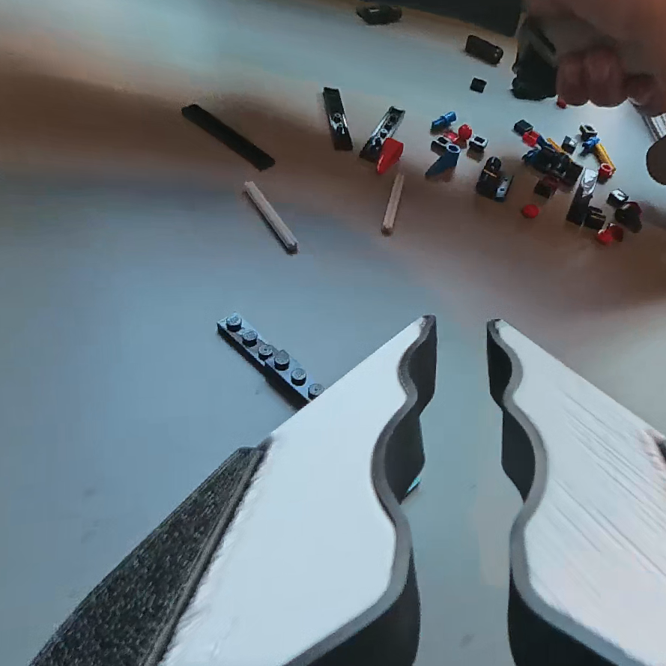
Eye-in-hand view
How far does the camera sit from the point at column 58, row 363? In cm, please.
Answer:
~21 centimetres
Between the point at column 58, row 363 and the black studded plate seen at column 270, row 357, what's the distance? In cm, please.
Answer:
~6 centimetres
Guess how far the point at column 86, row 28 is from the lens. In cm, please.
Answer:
~34 centimetres
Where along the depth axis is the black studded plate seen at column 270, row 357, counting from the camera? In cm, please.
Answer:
~21 centimetres
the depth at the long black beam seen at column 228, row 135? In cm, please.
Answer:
~29 centimetres
